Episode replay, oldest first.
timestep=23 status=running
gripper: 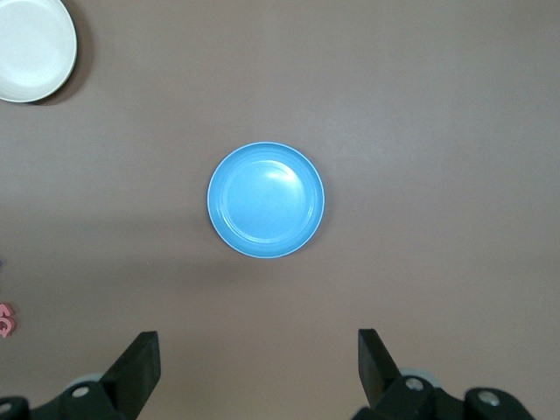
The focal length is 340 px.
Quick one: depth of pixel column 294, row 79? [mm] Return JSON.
{"estimate_mm": 573}
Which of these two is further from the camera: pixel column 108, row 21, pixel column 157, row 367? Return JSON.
{"estimate": "pixel column 108, row 21"}
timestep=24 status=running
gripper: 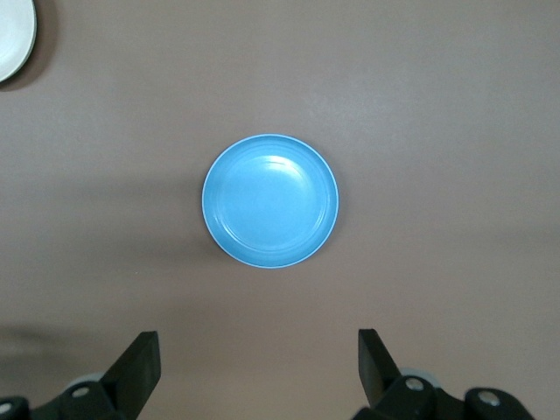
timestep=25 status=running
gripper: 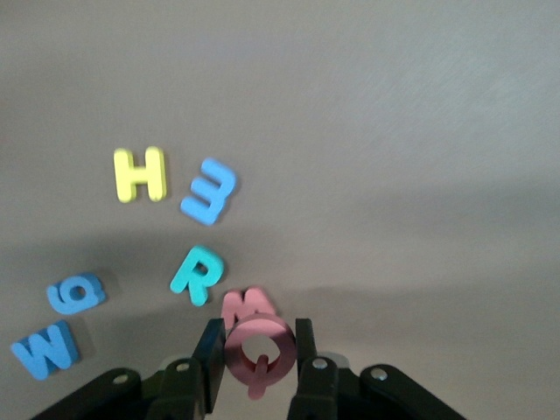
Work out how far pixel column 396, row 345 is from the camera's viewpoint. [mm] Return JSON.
{"estimate_mm": 223}
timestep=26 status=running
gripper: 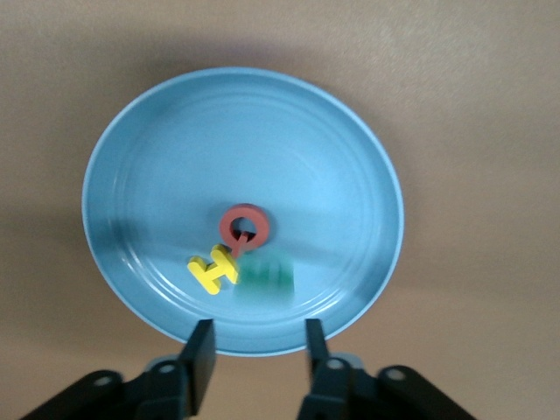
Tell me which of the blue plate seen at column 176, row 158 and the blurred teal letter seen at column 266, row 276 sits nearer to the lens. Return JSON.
{"estimate": "blue plate"}
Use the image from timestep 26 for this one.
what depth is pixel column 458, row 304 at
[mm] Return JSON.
{"estimate_mm": 255}
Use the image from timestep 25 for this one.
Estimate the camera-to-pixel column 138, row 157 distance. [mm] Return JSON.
{"estimate_mm": 217}
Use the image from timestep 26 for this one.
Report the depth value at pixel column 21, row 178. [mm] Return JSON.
{"estimate_mm": 228}
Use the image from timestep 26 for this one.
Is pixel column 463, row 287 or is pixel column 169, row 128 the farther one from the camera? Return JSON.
{"estimate": "pixel column 463, row 287"}
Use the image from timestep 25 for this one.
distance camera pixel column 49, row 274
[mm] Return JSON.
{"estimate_mm": 230}
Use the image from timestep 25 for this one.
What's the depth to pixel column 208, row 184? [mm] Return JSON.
{"estimate_mm": 209}
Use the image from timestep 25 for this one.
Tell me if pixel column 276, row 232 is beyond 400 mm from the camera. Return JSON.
{"estimate": false}
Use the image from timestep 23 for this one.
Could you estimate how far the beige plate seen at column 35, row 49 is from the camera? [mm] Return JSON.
{"estimate_mm": 569}
